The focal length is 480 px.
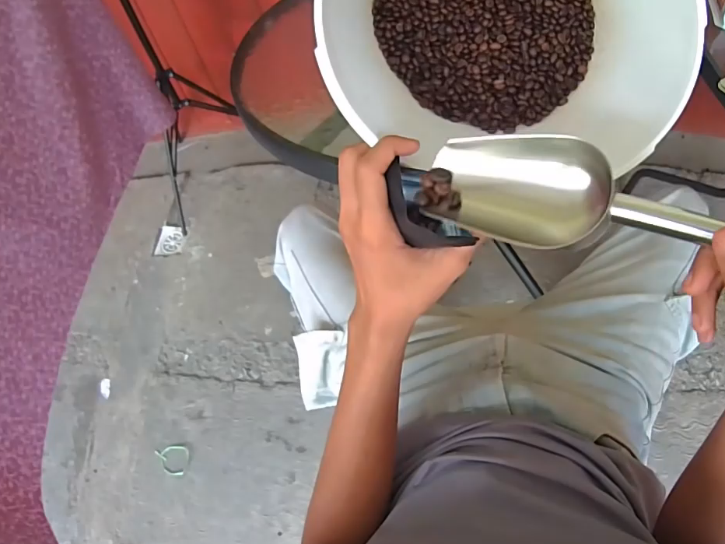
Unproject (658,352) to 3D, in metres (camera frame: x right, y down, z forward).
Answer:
(0.335, 0.087, 0.465)

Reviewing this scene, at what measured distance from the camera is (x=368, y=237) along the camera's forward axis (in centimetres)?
29.7

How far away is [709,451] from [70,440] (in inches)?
55.73

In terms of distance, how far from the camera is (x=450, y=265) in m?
0.312

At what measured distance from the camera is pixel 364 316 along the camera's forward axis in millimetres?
337

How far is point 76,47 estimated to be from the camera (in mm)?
836

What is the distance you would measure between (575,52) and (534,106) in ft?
0.236

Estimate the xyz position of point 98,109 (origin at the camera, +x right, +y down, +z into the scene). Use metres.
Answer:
(-0.643, -0.396, 0.980)

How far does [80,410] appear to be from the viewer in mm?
1155

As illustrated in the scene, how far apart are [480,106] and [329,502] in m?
0.355

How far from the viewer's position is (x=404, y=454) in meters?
0.395

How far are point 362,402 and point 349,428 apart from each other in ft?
0.079

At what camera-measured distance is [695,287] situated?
0.604ft

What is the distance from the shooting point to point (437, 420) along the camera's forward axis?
40.3 cm

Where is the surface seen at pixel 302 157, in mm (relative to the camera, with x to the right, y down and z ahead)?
(-64, -120, 490)

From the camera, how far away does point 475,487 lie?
12.87 inches

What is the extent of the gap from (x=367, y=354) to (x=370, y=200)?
0.376 feet
